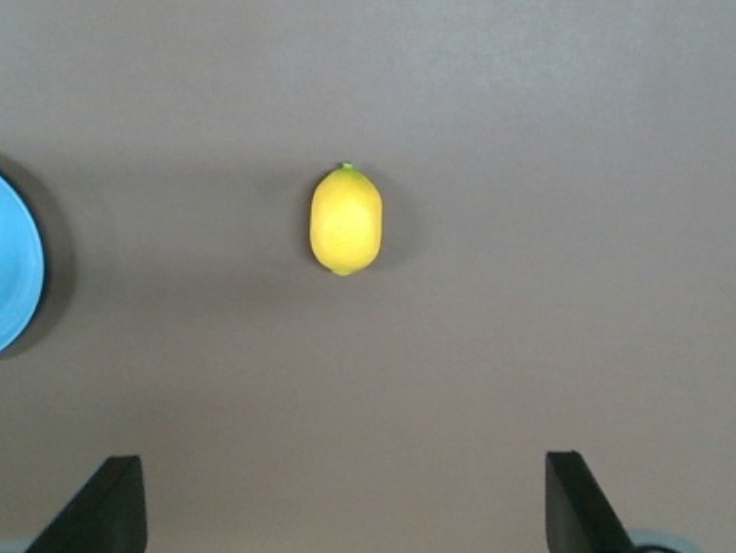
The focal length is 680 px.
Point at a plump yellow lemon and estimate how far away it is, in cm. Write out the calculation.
Pixel: (345, 215)
Edges: (345, 164), (345, 275)
Apparent size = 275 - 164 = 111 px
Real size ≈ 9.0 cm
Distance from the camera = focal length * real size / apparent size = 680 * 9.0 / 111 = 55.1 cm
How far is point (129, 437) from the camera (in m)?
0.626
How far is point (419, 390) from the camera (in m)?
0.627
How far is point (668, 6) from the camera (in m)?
0.574
